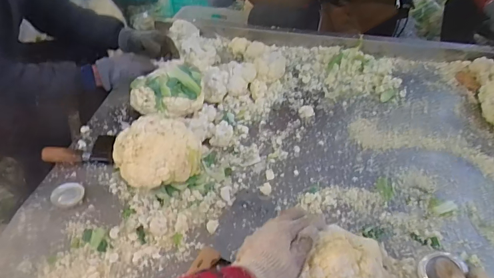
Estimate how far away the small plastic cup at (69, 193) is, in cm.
79.2
